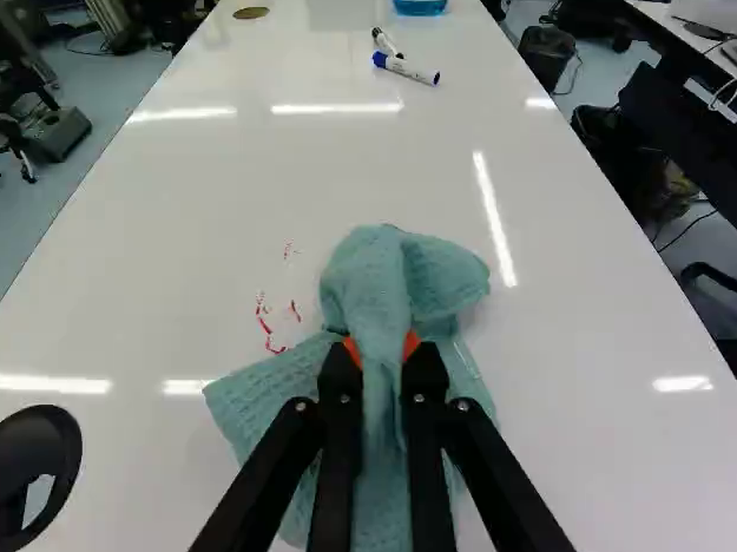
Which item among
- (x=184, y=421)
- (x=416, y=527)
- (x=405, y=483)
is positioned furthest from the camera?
(x=184, y=421)

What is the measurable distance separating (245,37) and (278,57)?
126 millimetres

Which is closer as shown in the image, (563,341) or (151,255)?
(563,341)

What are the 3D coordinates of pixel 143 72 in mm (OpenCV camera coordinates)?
(-1770, -1600, 2286)

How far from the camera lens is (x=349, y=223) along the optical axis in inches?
11.07

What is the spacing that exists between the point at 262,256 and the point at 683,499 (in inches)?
13.60

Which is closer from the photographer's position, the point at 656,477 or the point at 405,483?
the point at 405,483

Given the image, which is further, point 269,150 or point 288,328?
point 269,150

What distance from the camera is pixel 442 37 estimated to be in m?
0.52

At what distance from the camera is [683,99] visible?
21.71 inches

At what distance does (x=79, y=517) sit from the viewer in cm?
16.0

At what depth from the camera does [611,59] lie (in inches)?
87.33

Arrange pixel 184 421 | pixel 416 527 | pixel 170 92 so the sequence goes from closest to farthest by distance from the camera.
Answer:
pixel 416 527 → pixel 184 421 → pixel 170 92

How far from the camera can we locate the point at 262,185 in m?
0.32

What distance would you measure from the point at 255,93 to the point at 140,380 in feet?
1.34

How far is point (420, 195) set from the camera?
11.78 inches

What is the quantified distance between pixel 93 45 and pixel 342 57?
386.0 centimetres

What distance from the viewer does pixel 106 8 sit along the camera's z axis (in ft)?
7.87

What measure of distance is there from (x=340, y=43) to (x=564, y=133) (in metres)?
0.42

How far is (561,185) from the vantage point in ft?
0.98

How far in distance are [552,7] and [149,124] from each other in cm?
406.1

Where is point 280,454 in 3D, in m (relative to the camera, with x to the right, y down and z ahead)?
(-0.033, 0.066, 0.102)

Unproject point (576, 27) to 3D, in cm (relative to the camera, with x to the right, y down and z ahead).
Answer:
(182.7, -218.9, 240.5)
